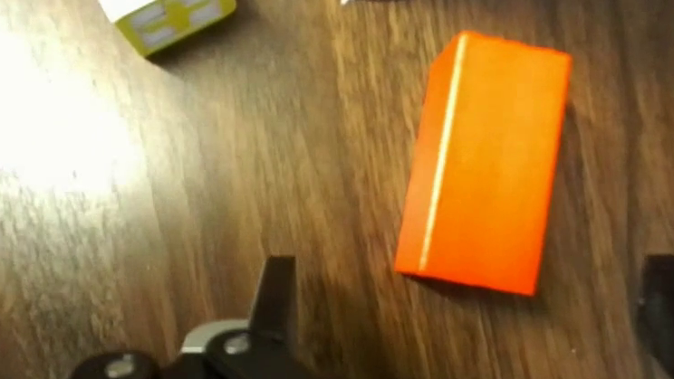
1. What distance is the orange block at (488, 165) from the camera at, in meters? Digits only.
0.153
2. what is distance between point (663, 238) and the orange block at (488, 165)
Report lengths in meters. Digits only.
0.069
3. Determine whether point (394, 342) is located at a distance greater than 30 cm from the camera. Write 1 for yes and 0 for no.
0
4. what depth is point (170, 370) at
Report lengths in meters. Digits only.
0.118
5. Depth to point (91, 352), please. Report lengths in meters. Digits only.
0.171
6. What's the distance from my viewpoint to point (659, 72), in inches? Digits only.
7.5
